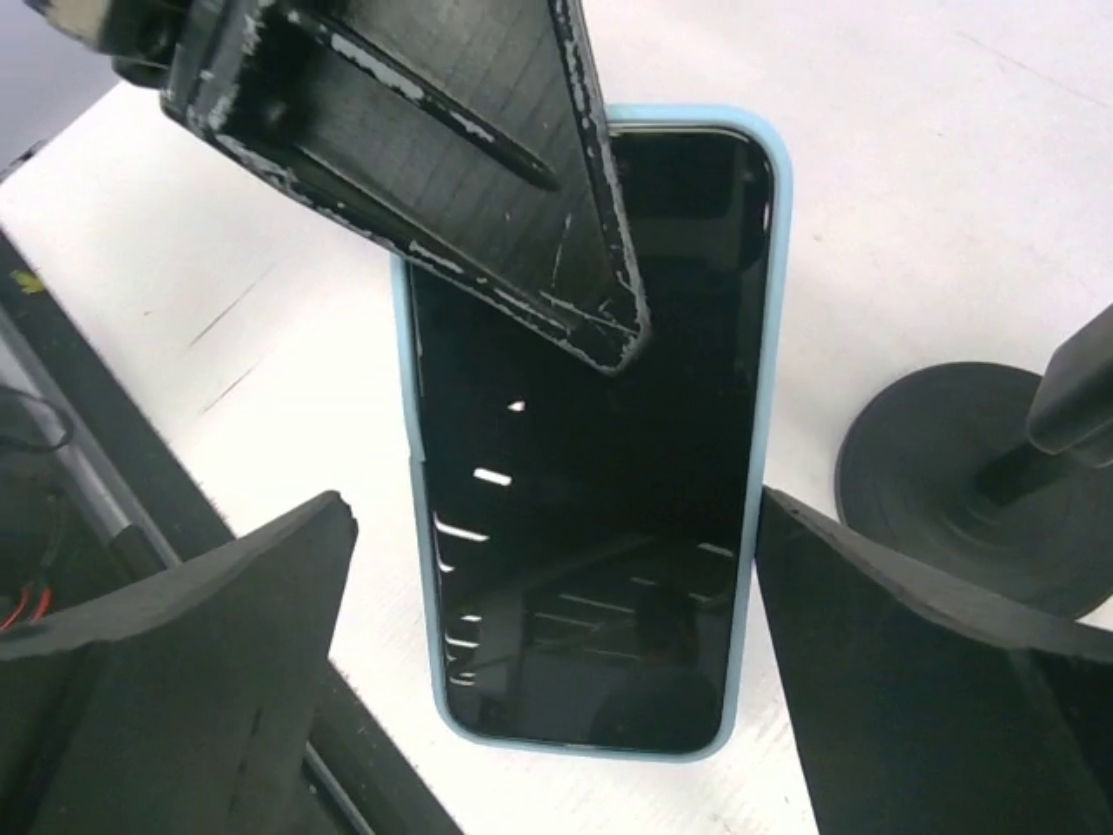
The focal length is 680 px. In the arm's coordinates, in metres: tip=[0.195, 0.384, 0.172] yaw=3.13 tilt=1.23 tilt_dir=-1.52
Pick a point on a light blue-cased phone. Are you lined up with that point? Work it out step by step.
Light blue-cased phone: at (733, 120)
Where the gripper would land if it went straight down: (552, 506)
Offset right in the image ~ 0.041 m
Offset up in the image ~ 0.054 m
Image right, in the arm's axes = (cos(yaw), sin(yaw)) = (cos(3.13), sin(3.13)) = (-1.000, 0.012)
Image up, in the arm's axes = (-sin(yaw), cos(yaw)) = (-0.012, -1.000)
Move = offset right * image right + offset up * image up = 0.041 * (-1.000, 0.012) + 0.054 * (-0.012, -1.000) = (-0.042, -0.054) m
Goal = tip + move = (0.195, 0.384) + (-0.042, -0.054) = (0.153, 0.330) m
Distance to move = sqrt((-0.042)**2 + (-0.054)**2) = 0.068 m
Lined up (within 0.02 m)? 0.068 >= 0.02, so no
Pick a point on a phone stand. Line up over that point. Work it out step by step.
Phone stand: at (971, 465)
Where the gripper would land if it went straight down: (552, 506)
Offset right in the image ~ 0.142 m
Offset up in the image ~ 0.041 m
Image right, in the arm's axes = (cos(yaw), sin(yaw)) = (cos(3.13), sin(3.13)) = (-1.000, 0.012)
Image up, in the arm's axes = (-sin(yaw), cos(yaw)) = (-0.012, -1.000)
Move = offset right * image right + offset up * image up = 0.142 * (-1.000, 0.012) + 0.041 * (-0.012, -1.000) = (-0.142, -0.039) m
Goal = tip + move = (0.195, 0.384) + (-0.142, -0.039) = (0.053, 0.345) m
Distance to move = sqrt((-0.142)**2 + (-0.039)**2) = 0.147 m
Already lined up (within 0.02 m)? 0.147 >= 0.02, so no
